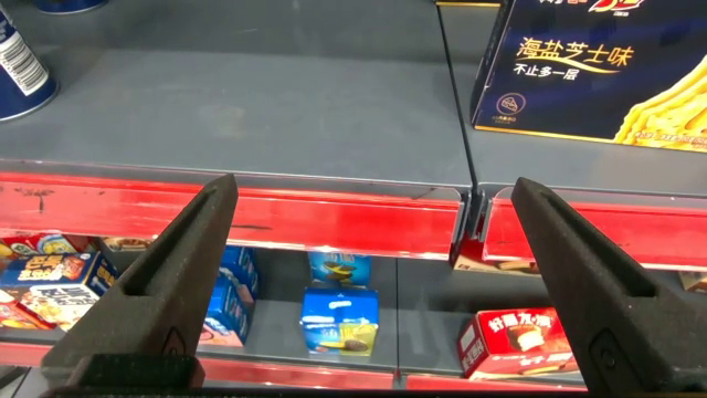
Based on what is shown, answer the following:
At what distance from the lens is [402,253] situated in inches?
9.24

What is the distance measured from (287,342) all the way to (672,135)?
0.53 metres

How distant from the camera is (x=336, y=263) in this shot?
0.58 meters

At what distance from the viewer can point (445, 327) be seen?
0.59 meters

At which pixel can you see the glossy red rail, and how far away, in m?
(330,205), 0.220 m

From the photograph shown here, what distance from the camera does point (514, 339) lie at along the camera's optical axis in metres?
0.47

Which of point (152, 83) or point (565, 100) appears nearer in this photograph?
point (565, 100)

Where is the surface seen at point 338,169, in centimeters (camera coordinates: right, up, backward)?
(-0.8, 1.8, -23.0)

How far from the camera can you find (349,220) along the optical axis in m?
0.23

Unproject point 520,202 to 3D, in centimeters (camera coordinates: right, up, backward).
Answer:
(5.7, -0.2, -12.0)

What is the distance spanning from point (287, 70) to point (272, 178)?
122 mm

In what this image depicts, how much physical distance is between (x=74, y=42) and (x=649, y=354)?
440 millimetres

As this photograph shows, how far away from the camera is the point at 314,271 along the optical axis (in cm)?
60.7

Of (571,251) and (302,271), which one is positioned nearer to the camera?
(571,251)

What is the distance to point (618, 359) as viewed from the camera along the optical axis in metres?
0.07

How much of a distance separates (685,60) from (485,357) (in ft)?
1.31

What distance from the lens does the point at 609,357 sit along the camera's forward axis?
0.08 metres

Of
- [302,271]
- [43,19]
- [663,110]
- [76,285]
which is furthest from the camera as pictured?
[302,271]
